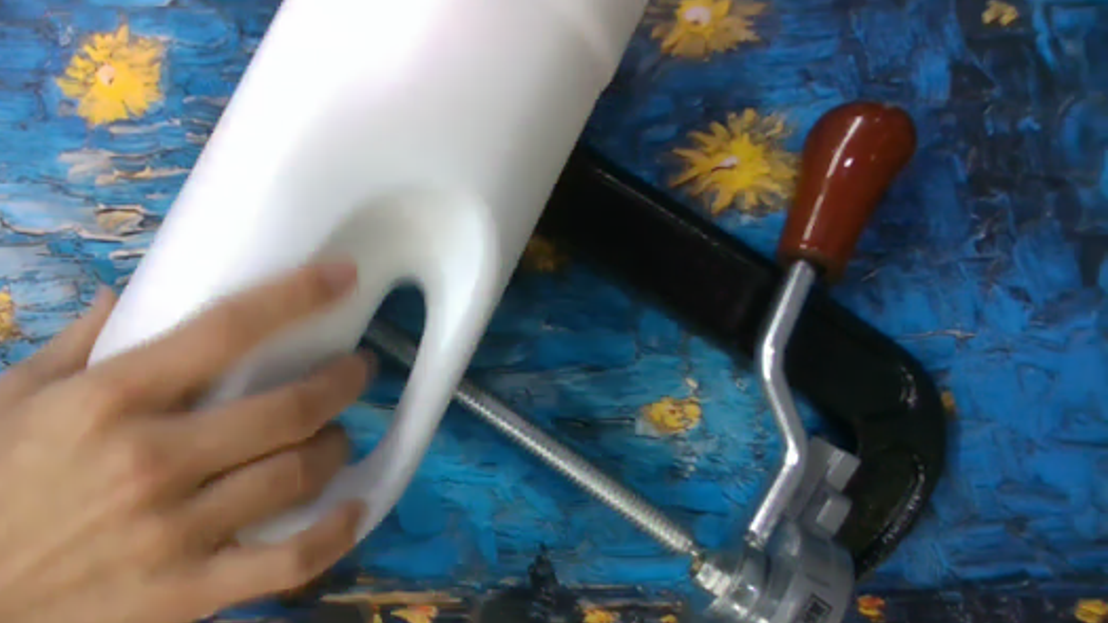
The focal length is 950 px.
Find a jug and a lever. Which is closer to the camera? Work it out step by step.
Jug: at (412, 106), depth ≈ 32.6 cm
Lever: at (862, 138), depth ≈ 39.9 cm
Compare the depths: 32.6 < 39.9
Answer: jug
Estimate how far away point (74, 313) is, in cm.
43.7
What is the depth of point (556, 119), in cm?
35.1
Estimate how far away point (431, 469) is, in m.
0.43
